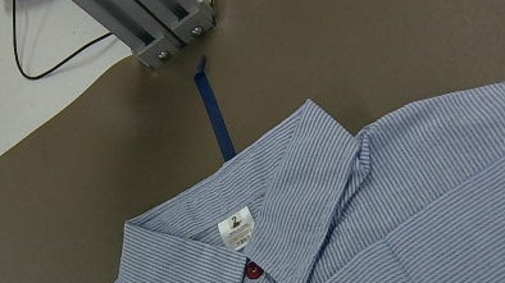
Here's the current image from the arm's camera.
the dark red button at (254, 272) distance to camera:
37.9 centimetres
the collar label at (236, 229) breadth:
2.4 centimetres
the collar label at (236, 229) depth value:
39.7 centimetres
